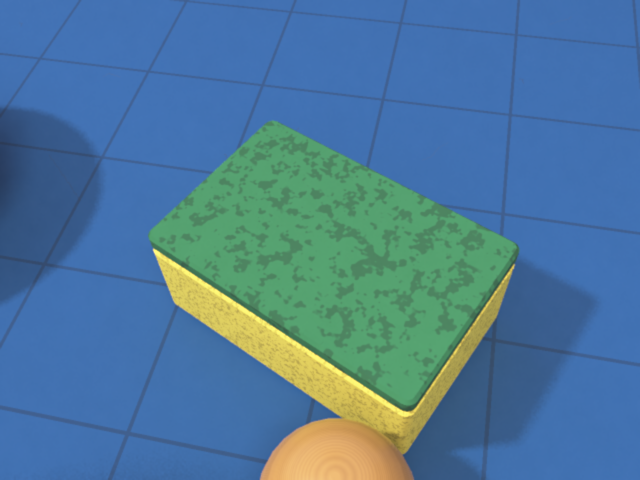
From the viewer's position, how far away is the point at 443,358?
6.77 inches

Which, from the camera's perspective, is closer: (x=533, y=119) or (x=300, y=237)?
(x=300, y=237)

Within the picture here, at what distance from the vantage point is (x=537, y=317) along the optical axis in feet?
0.725

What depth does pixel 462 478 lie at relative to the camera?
0.192 meters

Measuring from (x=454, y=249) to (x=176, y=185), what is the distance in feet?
0.384

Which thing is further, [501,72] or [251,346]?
[501,72]

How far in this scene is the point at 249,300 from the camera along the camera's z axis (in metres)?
0.184

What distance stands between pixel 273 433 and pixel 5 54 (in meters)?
0.219

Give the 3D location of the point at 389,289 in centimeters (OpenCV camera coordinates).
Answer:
(1.9, 1.3, 18.4)

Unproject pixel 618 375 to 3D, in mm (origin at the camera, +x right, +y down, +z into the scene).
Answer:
(91, 41, 208)

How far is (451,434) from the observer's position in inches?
7.84

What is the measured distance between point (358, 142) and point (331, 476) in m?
0.148

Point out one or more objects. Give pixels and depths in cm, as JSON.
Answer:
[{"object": "sponge", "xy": [335, 277], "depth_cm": 18.7}]

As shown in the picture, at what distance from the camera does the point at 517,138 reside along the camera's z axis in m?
0.268

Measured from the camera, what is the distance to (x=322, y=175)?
0.209 m

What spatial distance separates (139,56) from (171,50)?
0.047 ft

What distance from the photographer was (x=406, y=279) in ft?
0.609

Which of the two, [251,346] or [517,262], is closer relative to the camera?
[251,346]
